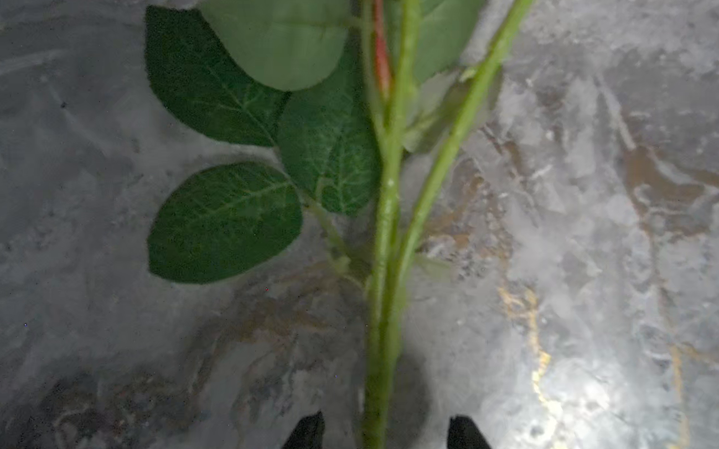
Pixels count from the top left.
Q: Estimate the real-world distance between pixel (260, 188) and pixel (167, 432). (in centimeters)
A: The straight-line distance between pixel (260, 188) and pixel (167, 432) is 7.7 cm.
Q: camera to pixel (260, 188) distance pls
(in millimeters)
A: From the viewpoint of this photo, pixel (260, 188) is 106 mm away.
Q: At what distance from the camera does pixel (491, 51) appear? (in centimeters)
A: The estimated depth of pixel (491, 51) from the camera is 10.3 cm.
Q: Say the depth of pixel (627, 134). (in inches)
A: The depth of pixel (627, 134) is 3.9 in.
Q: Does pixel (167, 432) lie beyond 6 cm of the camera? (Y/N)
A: Y.
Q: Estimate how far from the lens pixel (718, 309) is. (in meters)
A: Along the camera's viewing axis, pixel (718, 309) is 0.096 m out.
